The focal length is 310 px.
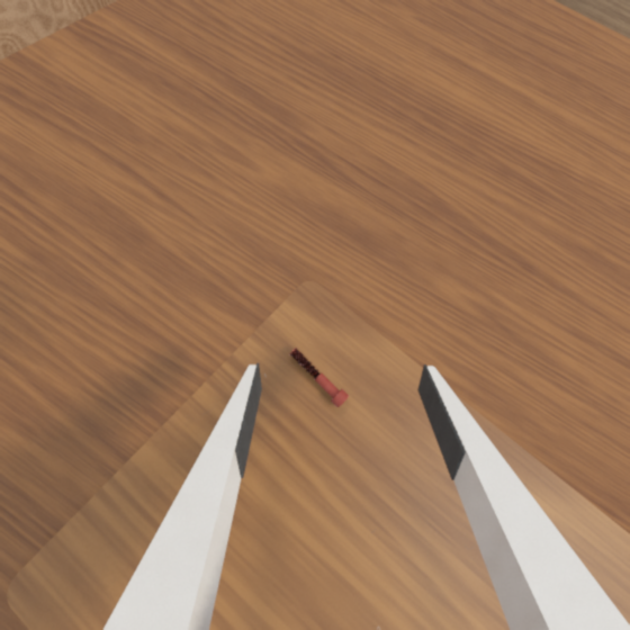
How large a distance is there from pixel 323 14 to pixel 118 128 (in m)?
0.235

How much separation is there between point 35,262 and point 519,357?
0.299m

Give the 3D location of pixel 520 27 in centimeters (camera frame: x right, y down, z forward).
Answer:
(23.0, -32.1, 34.7)

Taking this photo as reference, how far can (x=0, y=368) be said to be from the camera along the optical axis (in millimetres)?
157

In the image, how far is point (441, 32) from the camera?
32.2cm

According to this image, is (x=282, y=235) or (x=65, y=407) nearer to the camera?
(x=65, y=407)

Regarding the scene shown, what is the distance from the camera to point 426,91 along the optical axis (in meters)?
0.284

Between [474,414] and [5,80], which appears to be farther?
[5,80]

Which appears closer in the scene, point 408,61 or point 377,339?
point 377,339

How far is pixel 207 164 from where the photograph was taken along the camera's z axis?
0.723 feet

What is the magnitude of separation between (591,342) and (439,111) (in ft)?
0.733

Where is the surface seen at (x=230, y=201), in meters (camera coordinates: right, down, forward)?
(-0.058, -0.077, 0.212)

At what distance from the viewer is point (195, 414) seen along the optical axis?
6.37 inches

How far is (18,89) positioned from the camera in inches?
8.71

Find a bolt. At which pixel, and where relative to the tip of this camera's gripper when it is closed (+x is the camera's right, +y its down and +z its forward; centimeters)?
(321, 378), offset (-0.7, 1.0, 4.7)

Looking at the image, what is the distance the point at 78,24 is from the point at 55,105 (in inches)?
3.69

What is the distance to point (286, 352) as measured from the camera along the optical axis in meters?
0.180

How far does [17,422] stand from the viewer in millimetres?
150
